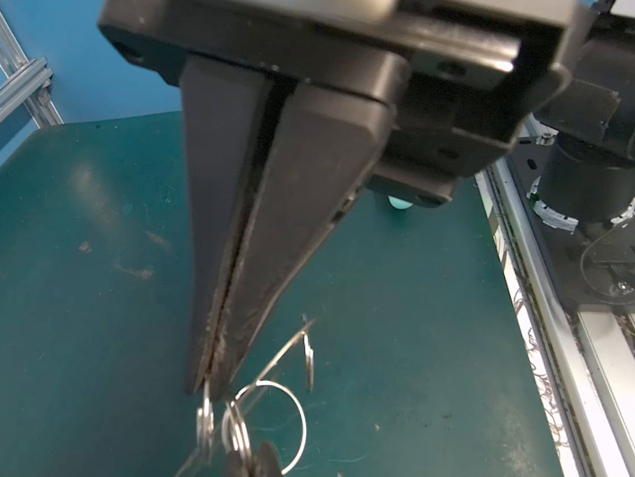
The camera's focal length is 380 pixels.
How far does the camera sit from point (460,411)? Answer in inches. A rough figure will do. It's about 11 inches away.
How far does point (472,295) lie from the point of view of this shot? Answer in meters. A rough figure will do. Maybe 0.34 meters.
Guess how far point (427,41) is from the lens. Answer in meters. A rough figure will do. Close to 0.08 meters.
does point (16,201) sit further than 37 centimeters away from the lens yep
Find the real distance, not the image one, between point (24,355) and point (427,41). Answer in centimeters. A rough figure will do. Close to 41 centimeters.
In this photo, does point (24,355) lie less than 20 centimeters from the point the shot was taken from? nope
